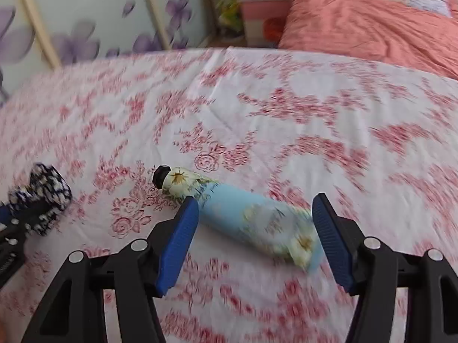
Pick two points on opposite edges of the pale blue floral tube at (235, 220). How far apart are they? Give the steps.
Physical span ≈ 2.8 cm
Endpoints: (229, 237), (248, 191)
Span in pixels = √((248 − 229)² + (237 − 191)²) = 50 px
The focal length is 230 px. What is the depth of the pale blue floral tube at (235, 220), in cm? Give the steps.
Distance from the camera = focal length × physical span / span in pixels = 230 × 2.8 / 50 = 12.9 cm
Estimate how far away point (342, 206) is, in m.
0.14
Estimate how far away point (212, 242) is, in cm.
13.2
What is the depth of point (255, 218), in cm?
11.8
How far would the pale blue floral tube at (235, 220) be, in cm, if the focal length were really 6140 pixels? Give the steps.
Distance from the camera = focal length × physical span / span in pixels = 6140 × 2.8 / 50 = 343.8 cm
